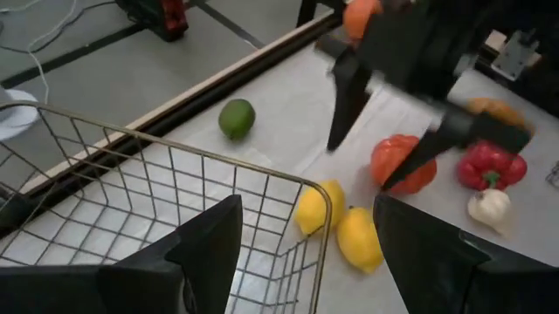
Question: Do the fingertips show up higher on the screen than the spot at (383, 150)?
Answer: nope

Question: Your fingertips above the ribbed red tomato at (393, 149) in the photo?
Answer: nope

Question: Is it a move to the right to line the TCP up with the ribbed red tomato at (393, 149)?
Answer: yep

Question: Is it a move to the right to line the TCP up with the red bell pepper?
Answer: yep

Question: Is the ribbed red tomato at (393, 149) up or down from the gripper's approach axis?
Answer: down

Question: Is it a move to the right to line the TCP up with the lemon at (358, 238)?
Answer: yep

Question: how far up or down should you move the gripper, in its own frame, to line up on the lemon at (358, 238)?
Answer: 4.9 inches down

